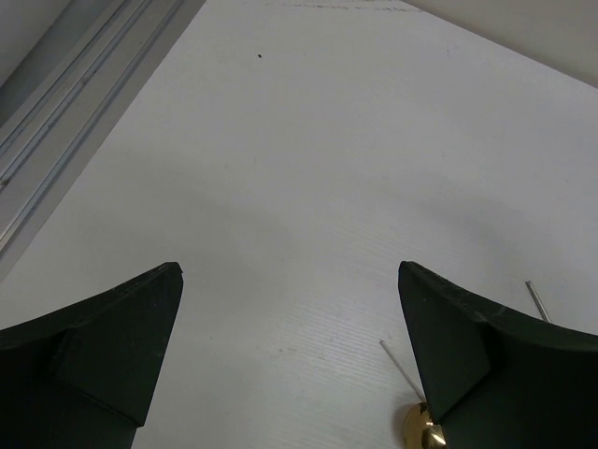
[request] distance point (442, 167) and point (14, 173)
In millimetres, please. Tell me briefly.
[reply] Measured point to point, point (442, 167) and point (14, 173) are 396 millimeters apart.
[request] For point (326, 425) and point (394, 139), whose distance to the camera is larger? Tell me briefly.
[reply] Between point (394, 139) and point (326, 425), the one that lies farther from the camera is point (394, 139).
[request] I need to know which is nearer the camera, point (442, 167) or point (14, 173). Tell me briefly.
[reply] Comparing how far point (442, 167) and point (14, 173) are from the camera, the nearer is point (14, 173).
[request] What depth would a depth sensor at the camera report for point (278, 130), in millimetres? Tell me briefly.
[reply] The z-distance from the camera to point (278, 130) is 356 millimeters.
